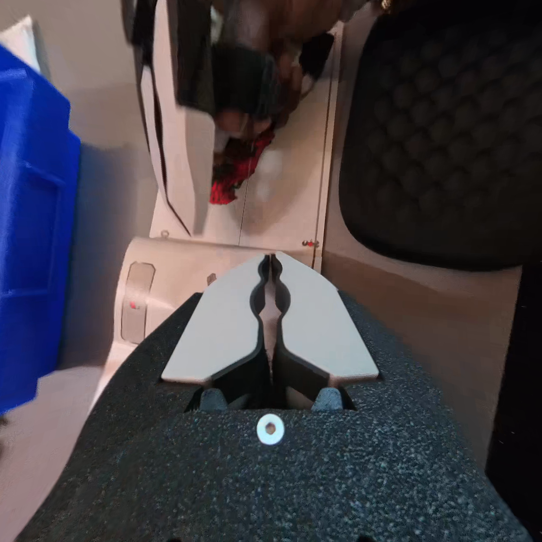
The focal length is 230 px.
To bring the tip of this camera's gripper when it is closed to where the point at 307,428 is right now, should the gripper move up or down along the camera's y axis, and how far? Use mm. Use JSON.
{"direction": "down", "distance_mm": 43}

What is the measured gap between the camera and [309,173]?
0.160 meters

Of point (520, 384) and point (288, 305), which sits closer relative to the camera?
point (288, 305)

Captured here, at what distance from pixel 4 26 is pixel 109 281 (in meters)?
0.291

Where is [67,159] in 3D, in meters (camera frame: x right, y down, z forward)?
(-0.152, -0.083, 0.169)

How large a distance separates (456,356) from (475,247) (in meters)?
0.064

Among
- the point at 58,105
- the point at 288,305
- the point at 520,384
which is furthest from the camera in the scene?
the point at 58,105

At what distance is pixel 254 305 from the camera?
9.2 centimetres

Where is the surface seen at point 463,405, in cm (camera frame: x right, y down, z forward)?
(11.0, 7.7, 13.0)

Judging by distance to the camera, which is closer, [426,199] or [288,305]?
[288,305]

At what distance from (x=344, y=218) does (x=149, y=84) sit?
130 millimetres

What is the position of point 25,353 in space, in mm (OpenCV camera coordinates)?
(-143, 48, 132)

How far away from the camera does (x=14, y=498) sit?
15.7cm

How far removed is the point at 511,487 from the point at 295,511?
0.158m

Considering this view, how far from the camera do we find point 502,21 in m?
0.135

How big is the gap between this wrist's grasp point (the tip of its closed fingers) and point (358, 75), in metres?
0.139

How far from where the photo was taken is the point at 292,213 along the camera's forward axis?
0.517 ft

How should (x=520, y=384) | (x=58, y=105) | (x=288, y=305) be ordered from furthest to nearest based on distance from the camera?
(x=58, y=105) → (x=520, y=384) → (x=288, y=305)

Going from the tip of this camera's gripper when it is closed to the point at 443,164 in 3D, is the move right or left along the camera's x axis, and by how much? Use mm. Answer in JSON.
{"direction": "right", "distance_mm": 100}

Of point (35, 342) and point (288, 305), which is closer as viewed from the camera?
point (288, 305)

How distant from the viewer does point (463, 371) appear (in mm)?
132

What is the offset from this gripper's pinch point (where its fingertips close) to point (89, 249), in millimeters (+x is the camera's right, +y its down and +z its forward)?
(-141, -8, 33)

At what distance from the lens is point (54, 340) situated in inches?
6.29

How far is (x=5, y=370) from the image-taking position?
0.401ft

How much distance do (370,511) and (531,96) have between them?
0.687ft

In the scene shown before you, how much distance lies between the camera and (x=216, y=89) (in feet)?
0.327

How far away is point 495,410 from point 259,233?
0.173 metres
